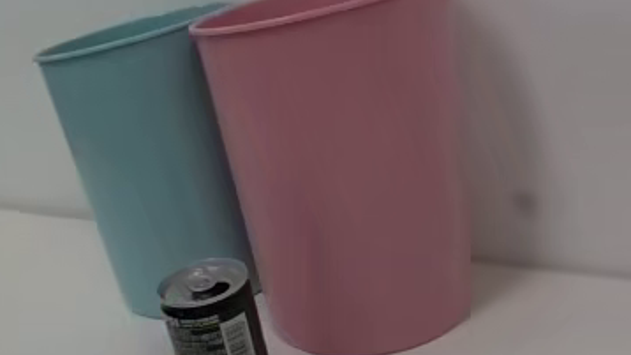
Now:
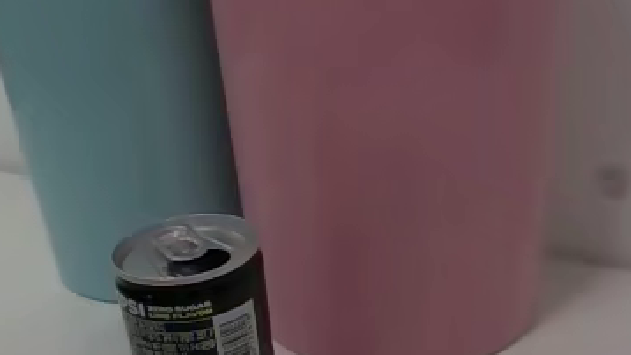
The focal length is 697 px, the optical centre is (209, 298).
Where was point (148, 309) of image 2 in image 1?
[181, 322]
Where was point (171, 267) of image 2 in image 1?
[194, 295]
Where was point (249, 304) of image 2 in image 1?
[242, 315]
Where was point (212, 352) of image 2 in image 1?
[221, 346]
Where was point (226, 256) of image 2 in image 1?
[227, 286]
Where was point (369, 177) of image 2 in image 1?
[326, 224]
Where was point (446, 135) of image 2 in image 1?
[374, 193]
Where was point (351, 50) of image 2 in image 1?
[304, 144]
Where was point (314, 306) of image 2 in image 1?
[302, 312]
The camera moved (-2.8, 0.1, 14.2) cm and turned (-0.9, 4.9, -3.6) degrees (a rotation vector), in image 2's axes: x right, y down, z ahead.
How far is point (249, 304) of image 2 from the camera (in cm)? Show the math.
Match in image 1: (242, 315)
Lens distortion: small
Without the rotation = (242, 315) rotated by (0.9, -4.9, 3.6) degrees = (182, 304)
Parallax in x = 182 − 249 = -67 px
Pixels from centre = 182 − 209 = -27 px
Depth = (focal length × move right − pixels from centre × move ahead) ÷ parallax = (697 × (-2.8) − (-27) × 14.2) ÷ (-67) = (-1951.6 − (-383.4)) ÷ (-67) = -1568.2 ÷ (-67) = 23.4 cm
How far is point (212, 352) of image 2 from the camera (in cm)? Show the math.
Match in image 1: (221, 346)
Lens distortion: small
Without the rotation = (221, 346) rotated by (0.9, -4.9, 3.6) degrees = (159, 334)
Parallax in x = 159 − 212 = -53 px
Pixels from centre = 159 − 209 = -50 px
Depth = (focal length × move right − pixels from centre × move ahead) ÷ parallax = (697 × (-2.8) − (-50) × 14.2) ÷ (-53) = (-1951.6 − (-710)) ÷ (-53) = -1241.6 ÷ (-53) = 23.4 cm
